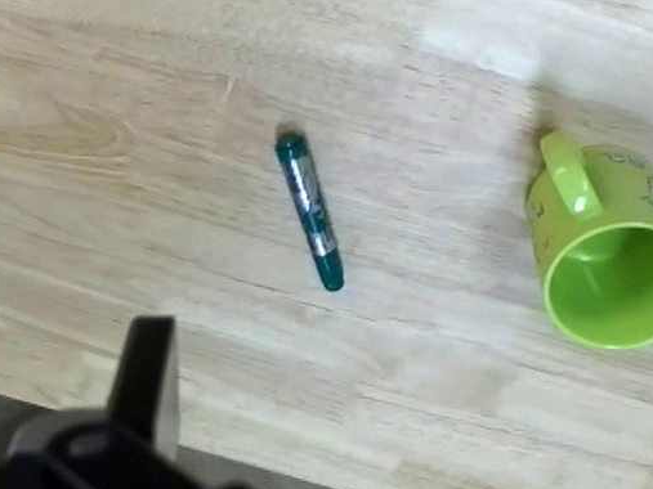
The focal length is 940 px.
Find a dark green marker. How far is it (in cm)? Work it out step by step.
Position in the image: (309, 211)
Edges: (285, 127), (339, 289)
Size in pixels = √((339 - 285)² + (289 - 127)²) = 171 px
Actual size ≈ 11.8 cm
Distance = focal length × actual size / size in pixels = 940 × 11.8 / 171 = 64.9 cm
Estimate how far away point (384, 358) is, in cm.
69.3
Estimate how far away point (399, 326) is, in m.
0.675
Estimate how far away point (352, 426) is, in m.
0.733
